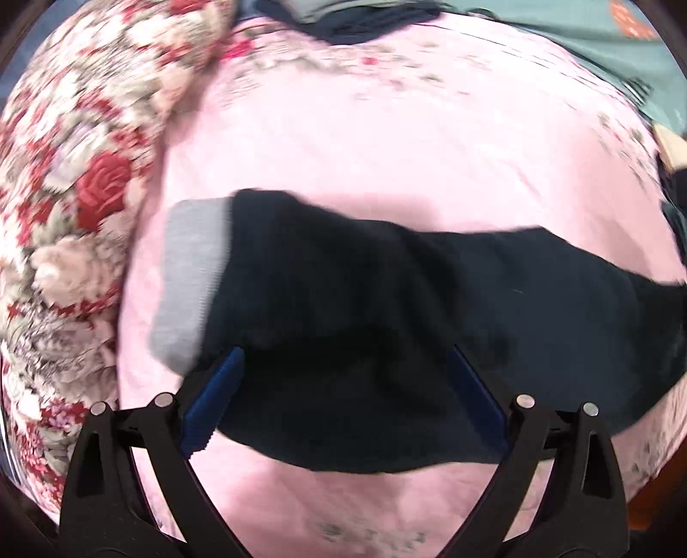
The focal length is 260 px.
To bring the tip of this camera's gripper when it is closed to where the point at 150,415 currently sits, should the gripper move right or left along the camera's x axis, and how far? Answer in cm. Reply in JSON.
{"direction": "left", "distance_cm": 5.8}

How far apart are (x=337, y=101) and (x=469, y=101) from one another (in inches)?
5.81

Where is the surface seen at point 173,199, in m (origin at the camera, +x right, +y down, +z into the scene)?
(-0.155, -0.068, 0.199)

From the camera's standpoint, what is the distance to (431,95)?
0.737 feet

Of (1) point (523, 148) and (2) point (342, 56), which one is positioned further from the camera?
(2) point (342, 56)

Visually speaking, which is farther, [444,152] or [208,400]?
[444,152]

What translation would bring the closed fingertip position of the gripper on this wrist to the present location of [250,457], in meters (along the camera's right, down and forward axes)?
(-0.064, 0.091, 0.010)

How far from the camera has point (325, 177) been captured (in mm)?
200

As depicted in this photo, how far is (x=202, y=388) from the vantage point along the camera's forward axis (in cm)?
7.4

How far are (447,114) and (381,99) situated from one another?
68 millimetres

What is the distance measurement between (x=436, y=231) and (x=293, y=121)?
0.536ft

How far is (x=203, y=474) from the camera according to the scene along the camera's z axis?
0.134 meters

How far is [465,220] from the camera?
0.188 metres

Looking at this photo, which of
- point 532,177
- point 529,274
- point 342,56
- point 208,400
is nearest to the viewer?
point 208,400

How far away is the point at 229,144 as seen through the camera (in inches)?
8.41

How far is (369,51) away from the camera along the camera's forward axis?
0.801 ft

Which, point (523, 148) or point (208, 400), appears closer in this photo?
point (208, 400)

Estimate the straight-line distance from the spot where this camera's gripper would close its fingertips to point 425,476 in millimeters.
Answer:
117

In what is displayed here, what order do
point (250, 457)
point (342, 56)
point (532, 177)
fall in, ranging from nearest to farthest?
1. point (250, 457)
2. point (532, 177)
3. point (342, 56)

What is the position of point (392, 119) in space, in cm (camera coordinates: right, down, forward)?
(4.6, -14.4, 21.5)

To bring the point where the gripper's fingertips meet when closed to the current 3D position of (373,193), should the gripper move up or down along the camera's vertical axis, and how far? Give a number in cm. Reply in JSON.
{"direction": "up", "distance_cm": 9.6}

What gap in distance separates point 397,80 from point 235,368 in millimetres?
303

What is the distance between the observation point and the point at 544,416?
54mm

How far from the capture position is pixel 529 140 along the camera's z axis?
0.697 feet

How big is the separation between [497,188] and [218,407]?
0.812ft

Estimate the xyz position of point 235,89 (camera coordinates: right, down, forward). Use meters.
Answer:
(-0.125, -0.213, 0.233)

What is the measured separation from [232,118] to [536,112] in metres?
0.367
